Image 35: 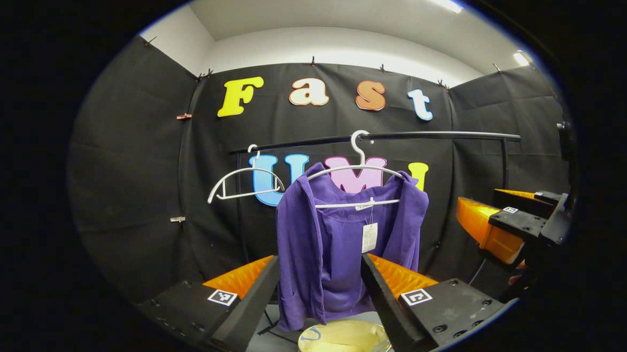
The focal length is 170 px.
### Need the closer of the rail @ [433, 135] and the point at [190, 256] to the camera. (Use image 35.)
rail @ [433, 135]

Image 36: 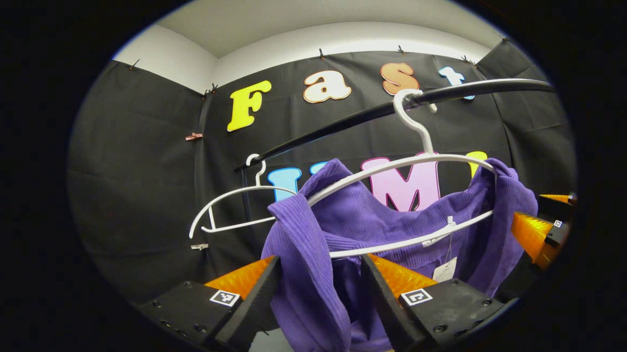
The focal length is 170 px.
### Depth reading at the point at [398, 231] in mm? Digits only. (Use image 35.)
377

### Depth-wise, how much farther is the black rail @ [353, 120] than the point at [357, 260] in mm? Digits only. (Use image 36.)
55

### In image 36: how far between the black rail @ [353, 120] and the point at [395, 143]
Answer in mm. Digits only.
495

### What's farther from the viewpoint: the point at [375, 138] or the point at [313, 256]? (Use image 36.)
point at [375, 138]

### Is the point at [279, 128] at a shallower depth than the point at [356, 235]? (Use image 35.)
No.

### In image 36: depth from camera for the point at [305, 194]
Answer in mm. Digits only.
144

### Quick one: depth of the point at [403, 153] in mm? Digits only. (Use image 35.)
858

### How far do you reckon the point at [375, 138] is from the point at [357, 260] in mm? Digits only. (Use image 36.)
605

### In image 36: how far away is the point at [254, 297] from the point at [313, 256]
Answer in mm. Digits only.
50

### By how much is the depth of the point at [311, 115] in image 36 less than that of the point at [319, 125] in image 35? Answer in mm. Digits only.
170

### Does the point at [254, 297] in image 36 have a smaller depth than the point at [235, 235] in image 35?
Yes.

